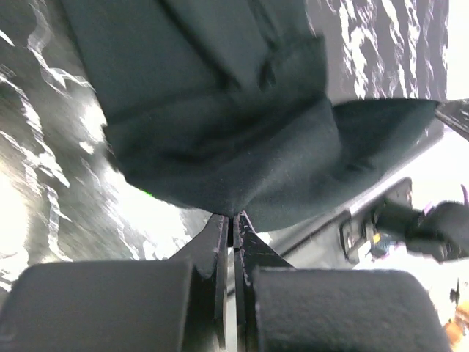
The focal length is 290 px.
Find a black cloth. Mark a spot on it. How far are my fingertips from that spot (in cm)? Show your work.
Where the fingertips would meet: at (231, 215), depth ≈ 14.9 cm
Black cloth: at (225, 126), depth ≈ 29.9 cm
Ahead = object depth - fingertip depth = 29.9 - 14.9 = 15.0 cm
Right of the fingertips ≈ -0.9 cm
Down from the fingertips ≈ -7.4 cm
Total distance = √(ahead² + right² + down²) = √(15.0² + (-0.9)² + (-7.4)²) = 16.8 cm
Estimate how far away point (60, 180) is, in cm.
23.9
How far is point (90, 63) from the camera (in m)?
0.232
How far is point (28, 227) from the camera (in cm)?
23.4
